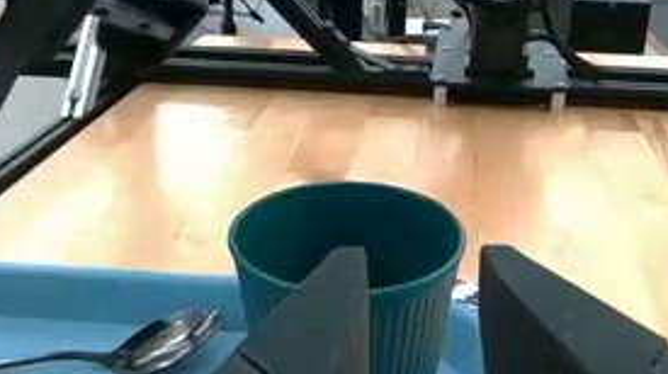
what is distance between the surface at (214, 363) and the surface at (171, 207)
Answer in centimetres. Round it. Looks like 18 cm.
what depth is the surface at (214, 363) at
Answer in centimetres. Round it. Approximately 38 cm.
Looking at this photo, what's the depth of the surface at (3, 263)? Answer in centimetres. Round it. The camera is 43 cm from the surface at (3, 263).
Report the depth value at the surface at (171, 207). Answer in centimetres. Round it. Roughly 54 cm from the viewpoint.
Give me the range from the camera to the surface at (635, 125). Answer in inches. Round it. 27 in, roughly.
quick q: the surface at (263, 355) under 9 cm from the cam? Yes
